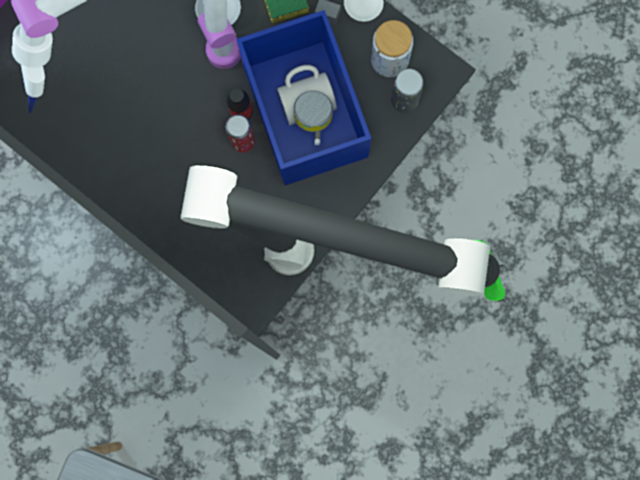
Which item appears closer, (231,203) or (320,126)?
(231,203)

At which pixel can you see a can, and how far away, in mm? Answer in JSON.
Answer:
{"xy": [240, 133], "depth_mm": 2134}

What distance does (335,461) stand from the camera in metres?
2.981

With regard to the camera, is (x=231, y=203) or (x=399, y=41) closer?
(x=231, y=203)

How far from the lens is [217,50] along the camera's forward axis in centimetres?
222.3

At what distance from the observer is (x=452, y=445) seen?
9.791ft

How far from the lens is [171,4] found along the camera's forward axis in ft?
7.617

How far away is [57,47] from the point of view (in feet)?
7.575

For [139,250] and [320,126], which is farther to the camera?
[320,126]

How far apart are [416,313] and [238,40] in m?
1.218

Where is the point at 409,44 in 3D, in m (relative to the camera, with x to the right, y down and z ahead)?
(0.193, -0.421, 2.151)

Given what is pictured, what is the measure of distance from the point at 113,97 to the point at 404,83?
0.671 m

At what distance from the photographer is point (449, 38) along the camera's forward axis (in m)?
3.180

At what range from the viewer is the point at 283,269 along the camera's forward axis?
7.177 feet

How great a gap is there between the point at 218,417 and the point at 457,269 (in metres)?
1.419

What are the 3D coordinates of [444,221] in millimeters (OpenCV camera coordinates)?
(386, -57, 3089)

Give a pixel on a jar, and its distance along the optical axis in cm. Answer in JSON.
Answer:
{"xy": [391, 48], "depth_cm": 215.0}

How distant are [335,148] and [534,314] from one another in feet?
3.976

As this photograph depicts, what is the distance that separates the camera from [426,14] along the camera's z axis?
3.194 m
